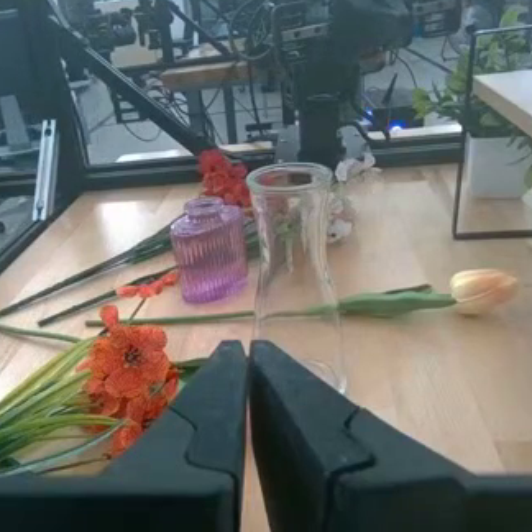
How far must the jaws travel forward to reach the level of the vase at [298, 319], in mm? about 181 mm
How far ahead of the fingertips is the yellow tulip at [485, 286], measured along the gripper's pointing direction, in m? about 0.252 m
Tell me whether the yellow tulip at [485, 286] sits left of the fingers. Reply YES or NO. NO
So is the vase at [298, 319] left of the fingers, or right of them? right
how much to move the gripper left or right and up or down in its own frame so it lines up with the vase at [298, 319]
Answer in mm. right by 45 mm, down by 74 mm
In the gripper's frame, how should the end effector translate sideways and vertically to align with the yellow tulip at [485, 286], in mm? right by 190 mm, down by 82 mm
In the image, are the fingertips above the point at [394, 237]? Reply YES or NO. NO
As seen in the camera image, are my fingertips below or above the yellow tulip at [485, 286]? below
